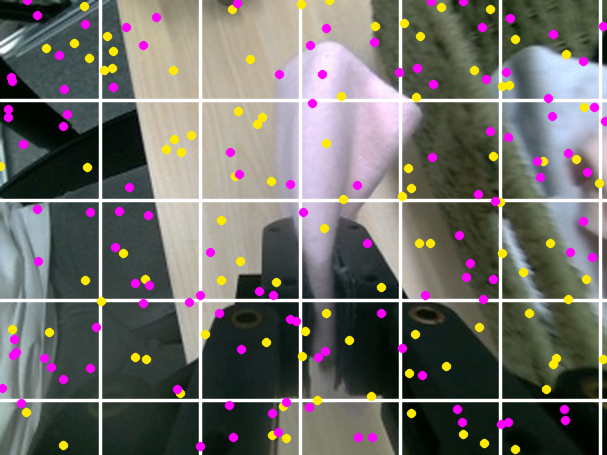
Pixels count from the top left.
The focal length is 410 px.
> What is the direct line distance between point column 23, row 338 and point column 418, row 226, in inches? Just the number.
12.7
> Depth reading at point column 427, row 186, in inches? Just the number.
9.7
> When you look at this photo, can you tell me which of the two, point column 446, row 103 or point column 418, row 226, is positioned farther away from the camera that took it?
point column 418, row 226
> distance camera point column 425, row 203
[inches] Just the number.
9.6
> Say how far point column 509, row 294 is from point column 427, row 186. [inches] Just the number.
3.7
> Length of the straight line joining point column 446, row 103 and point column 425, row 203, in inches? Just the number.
3.7
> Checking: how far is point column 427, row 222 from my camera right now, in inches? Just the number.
9.5
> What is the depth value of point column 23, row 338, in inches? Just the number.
12.8
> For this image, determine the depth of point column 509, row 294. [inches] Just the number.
6.6
